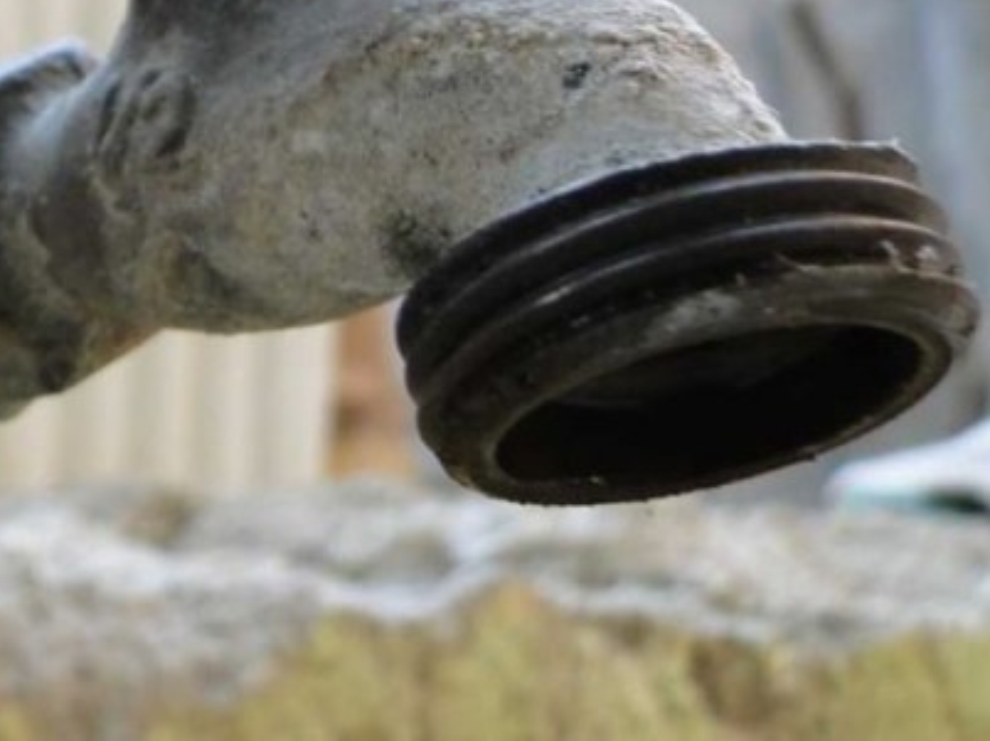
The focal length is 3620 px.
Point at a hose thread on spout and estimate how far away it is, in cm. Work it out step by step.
Pixel: (683, 326)
Edges: (412, 395), (954, 257)
Span in pixels = √((954 − 412)² + (395 − 257)²) = 559 px
True span ≈ 2.8 cm
Distance from the camera = focal length × true span / span in pixels = 3620 × 2.8 / 559 = 18.1 cm
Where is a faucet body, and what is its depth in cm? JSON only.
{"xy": [272, 119], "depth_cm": 20.5}
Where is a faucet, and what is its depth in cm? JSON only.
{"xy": [378, 57], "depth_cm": 20.1}
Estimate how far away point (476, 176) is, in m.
0.19
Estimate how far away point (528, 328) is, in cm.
17.9
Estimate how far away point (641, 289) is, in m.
0.18
